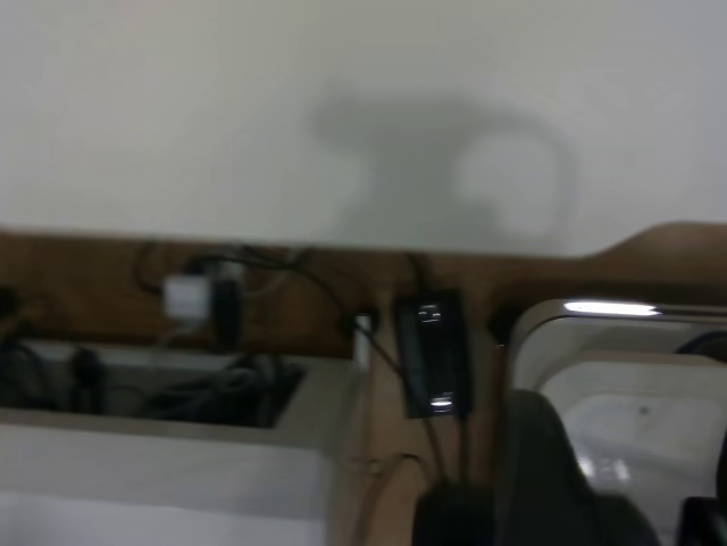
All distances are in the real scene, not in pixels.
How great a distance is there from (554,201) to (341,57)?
15.2cm

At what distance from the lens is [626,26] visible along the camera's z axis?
389 millimetres

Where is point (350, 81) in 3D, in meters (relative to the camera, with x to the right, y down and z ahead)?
(-0.012, -0.119, 0.414)

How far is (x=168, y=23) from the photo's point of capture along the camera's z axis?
422 millimetres

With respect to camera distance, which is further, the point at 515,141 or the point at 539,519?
the point at 515,141

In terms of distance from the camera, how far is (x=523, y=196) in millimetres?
415

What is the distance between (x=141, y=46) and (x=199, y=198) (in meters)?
0.097

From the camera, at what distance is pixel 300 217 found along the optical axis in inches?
17.12

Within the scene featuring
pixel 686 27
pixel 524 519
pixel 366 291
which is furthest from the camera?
pixel 366 291

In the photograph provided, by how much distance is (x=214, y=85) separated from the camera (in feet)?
1.395

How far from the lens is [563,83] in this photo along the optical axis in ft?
1.310

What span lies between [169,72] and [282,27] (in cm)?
7.5

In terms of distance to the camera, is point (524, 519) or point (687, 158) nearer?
point (524, 519)

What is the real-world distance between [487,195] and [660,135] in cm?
10.1

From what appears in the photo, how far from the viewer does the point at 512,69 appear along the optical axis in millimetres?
401

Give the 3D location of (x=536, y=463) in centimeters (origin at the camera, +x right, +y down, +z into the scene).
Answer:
(2.3, 2.5, 9.7)

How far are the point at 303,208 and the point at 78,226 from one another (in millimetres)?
149

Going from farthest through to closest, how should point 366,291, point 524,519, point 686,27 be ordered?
point 366,291, point 686,27, point 524,519

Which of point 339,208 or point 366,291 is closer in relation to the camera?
point 339,208

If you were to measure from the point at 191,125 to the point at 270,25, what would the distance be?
78mm

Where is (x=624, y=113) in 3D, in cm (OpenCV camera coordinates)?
(14.3, -9.5, 39.8)

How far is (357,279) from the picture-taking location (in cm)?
57.2

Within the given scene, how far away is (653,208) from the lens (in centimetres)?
40.6
